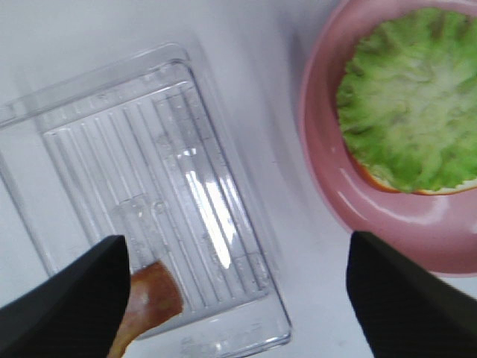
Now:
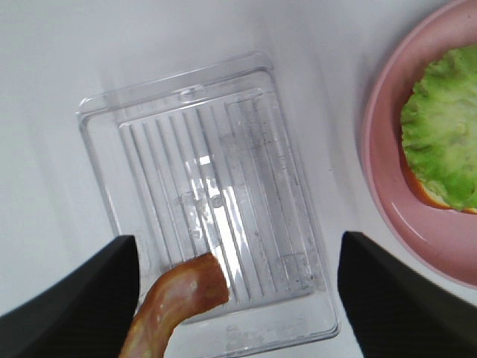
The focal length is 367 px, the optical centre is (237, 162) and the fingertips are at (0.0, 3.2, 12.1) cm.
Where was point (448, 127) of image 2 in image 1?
[387, 106]
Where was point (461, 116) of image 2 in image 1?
[400, 93]
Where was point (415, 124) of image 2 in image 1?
[352, 107]
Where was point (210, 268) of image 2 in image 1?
[159, 278]
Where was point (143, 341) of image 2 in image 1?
out of view
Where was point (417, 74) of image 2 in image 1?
[351, 52]
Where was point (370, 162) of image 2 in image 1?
[309, 151]
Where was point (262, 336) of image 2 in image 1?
[216, 347]
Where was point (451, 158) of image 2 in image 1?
[393, 139]
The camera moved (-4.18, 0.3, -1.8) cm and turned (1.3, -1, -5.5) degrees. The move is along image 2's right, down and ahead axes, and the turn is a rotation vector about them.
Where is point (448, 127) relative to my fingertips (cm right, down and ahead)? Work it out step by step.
In image 1: (387, 106)
Lens distortion: small
Without the rotation = (387, 106) rotated by (-1.3, 1, 5.5) degrees = (398, 129)
Parallax in x = 398 - 448 = -50 px
Pixels from centre = 398 - 237 = 161 px
Depth = (focal length · move right - pixels from centre · move ahead) / parallax = (367 · (-4.18) - 161 · (-1.8)) / (-50) = (-1534.06 - (-289.8)) / (-50) = -1244.26 / (-50) = 24.9 cm
Right of the camera ≈ 14.2 cm
Down from the camera ≈ -2.3 cm
From the fingertips = (right, down, depth) - fingertips = (14.2, -2.3, 24.9) - (0.0, 3.2, 12.1) = (14.2, -5.5, 12.8) cm
Between the fingers? no
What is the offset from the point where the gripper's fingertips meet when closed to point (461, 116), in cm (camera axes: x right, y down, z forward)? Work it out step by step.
In image 1: (400, 93)
Lens distortion: small
Without the rotation = (400, 93) rotated by (-1.3, 1, 5.5) degrees = (413, 117)
Parallax in x = 413 - 461 = -48 px
Pixels from centre = 413 - 237 = 176 px
Depth = (focal length · move right - pixels from centre · move ahead) / parallax = (367 · (-4.18) - 176 · (-1.8)) / (-48) = (-1534.06 - (-316.8)) / (-48) = -1217.26 / (-48) = 25.4 cm
Right of the camera ≈ 15.3 cm
Down from the camera ≈ -3.1 cm
From the fingertips = (right, down, depth) - fingertips = (15.3, -3.1, 25.4) - (0.0, 3.2, 12.1) = (15.3, -6.3, 13.3) cm
Between the fingers? no
